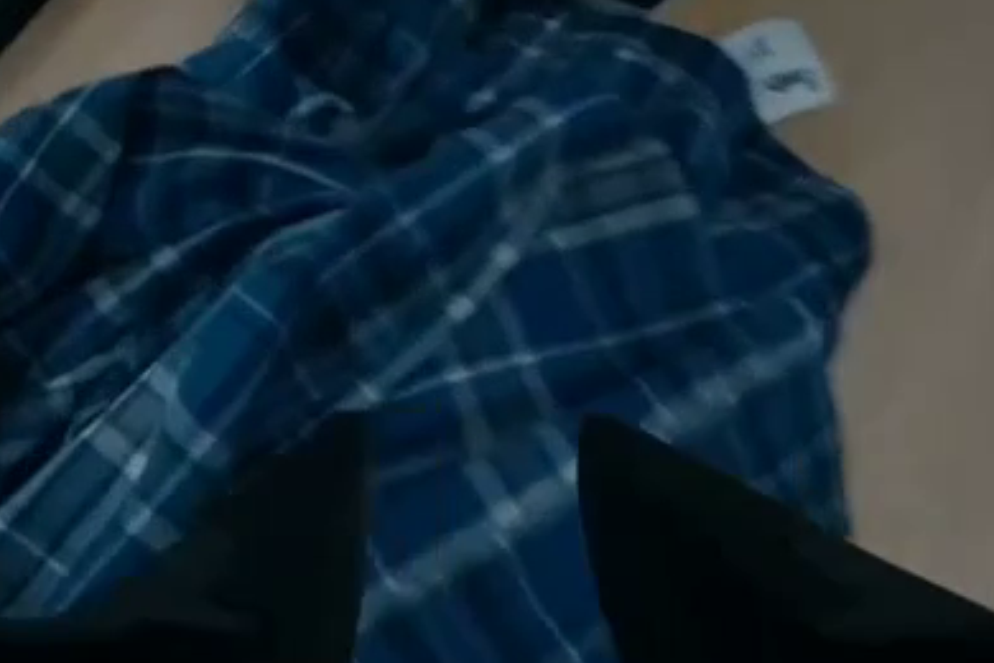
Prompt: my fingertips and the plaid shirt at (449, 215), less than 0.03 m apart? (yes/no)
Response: No.

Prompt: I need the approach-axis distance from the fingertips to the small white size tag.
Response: ~0.209 m.

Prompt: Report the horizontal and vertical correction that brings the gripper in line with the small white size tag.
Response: Right: 0.120 m, up: 0.043 m.

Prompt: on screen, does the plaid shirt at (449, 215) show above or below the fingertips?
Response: Above.

